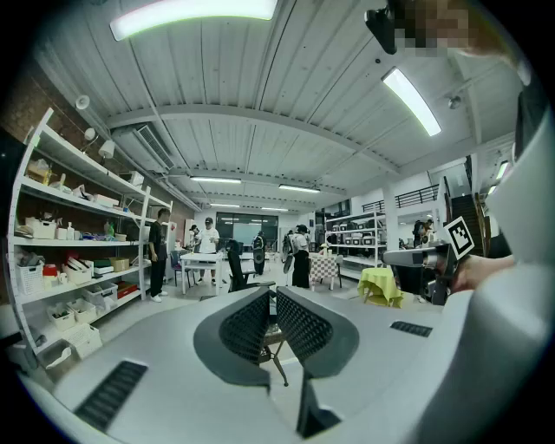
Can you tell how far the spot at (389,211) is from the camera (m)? approx. 2.624m
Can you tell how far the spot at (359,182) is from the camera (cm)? approx. 351.4cm
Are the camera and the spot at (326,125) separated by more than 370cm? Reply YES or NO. NO
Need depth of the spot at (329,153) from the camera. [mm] approx. 2365mm
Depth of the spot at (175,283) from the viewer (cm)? approx. 239.3cm
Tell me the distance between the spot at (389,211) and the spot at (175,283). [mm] approx. 5362mm
